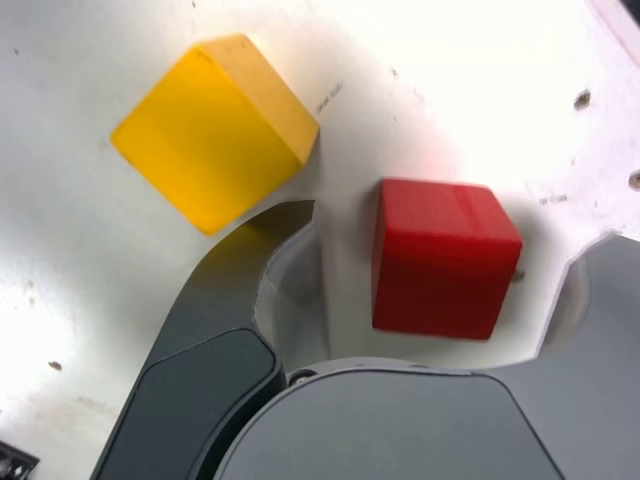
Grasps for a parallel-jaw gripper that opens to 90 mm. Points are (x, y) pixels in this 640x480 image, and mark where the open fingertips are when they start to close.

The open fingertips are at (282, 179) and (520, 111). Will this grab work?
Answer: No

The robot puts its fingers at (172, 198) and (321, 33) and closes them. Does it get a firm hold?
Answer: Yes

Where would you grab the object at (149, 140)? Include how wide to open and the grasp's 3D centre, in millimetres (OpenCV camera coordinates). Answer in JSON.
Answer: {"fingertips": [[165, 55], [308, 177]], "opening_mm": 60, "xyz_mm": [-25, -40, 130]}

